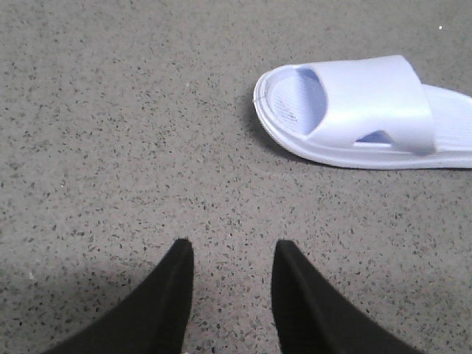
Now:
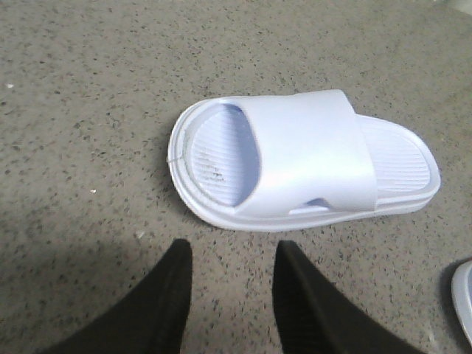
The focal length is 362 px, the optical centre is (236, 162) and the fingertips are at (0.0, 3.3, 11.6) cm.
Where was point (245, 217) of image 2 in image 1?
[315, 144]
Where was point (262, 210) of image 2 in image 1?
[329, 136]
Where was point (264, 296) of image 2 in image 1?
[334, 212]
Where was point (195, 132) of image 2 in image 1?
[274, 85]
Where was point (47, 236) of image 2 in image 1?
[169, 148]
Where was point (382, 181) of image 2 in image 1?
[447, 137]
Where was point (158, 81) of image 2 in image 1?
[245, 59]
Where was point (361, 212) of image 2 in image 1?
[426, 157]
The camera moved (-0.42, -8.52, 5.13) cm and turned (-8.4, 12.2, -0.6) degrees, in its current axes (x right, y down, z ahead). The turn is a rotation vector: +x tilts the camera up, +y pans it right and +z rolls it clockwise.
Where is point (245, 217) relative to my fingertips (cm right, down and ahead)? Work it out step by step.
Match in image 1: (315, 144)
Lens distortion: small
Corrected for the turn = (315, 144) rotated by (8.4, -12.2, 0.6) degrees = (238, 91)
Disparity in y = 91 - 217 = -126 px
Pixels from centre = 91 - 162 = -71 px
Depth = (focal length × move down - pixels from centre × move ahead) / disparity = (362 × (-8.52) - (-71) × 5.13) / (-126) = (-3084.24 - (-364.23)) / (-126) = -2720.01 / (-126) = 21.6 cm
Right of the camera = (x - centre x) × depth / focal length = (245 - 236) × 21.6 / 362 = 0.5 cm
Down from the camera = (y - centre y) × depth / focal length = (217 - 162) × 21.6 / 362 = 3.3 cm
Offset = (right, down, depth) - fingertips = (0.5, 3.3, 21.6) - (0.0, 3.3, 11.6) = (0.5, 0.0, 10.0) cm
Between the fingers? no
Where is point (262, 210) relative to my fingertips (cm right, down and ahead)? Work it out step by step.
Match in image 1: (329, 136)
Lens distortion: small
Corrected for the turn = (329, 136) rotated by (8.4, -12.2, 0.6) degrees = (251, 84)
Disparity in y = 84 - 210 = -126 px
Pixels from centre = 84 - 162 = -78 px
Depth = (focal length × move down - pixels from centre × move ahead) / disparity = (362 × (-8.52) - (-78) × 5.13) / (-126) = (-3084.24 - (-400.14)) / (-126) = -2684.1 / (-126) = 21.3 cm
Right of the camera = (x - centre x) × depth / focal length = (262 - 236) × 21.3 / 362 = 1.5 cm
Down from the camera = (y - centre y) × depth / focal length = (210 - 162) × 21.3 / 362 = 2.8 cm
Offset = (right, down, depth) - fingertips = (1.5, 2.8, 21.3) - (0.0, 3.3, 11.6) = (1.5, -0.5, 9.7) cm
Between the fingers? no
